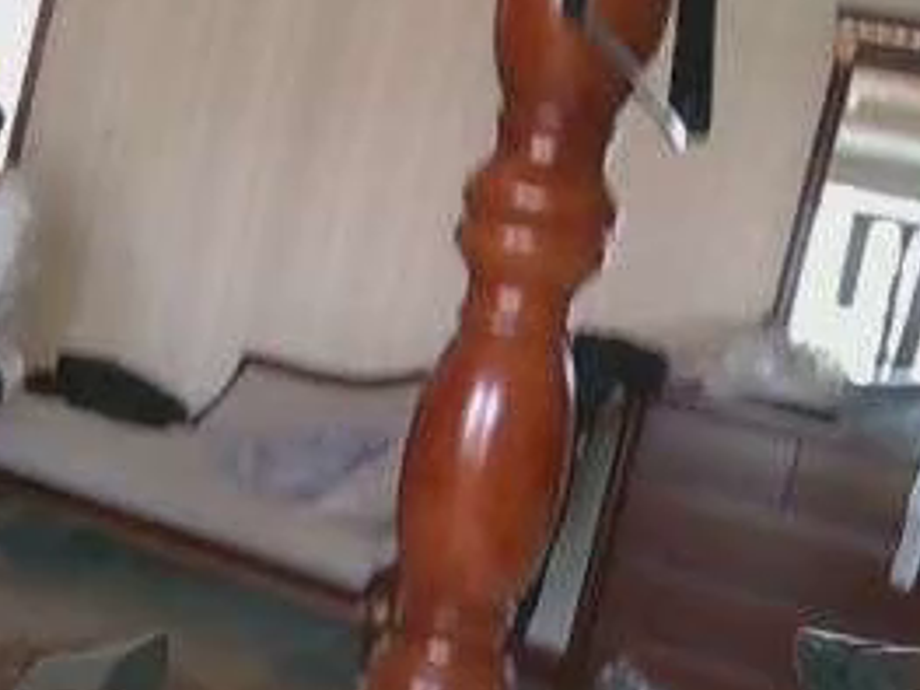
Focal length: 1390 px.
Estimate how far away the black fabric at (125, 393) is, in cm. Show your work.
True size ≈ 41.5 cm
Opposite edges: (50, 368), (186, 414)
Size in pixels = √((186 − 50)² + (414 − 368)²) = 144 px
Distance = focal length × true size / size in pixels = 1390 × 41.5 / 144 = 400.6 cm
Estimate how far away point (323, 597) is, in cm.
316.3
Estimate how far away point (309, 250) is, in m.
3.998
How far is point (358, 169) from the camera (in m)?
3.954
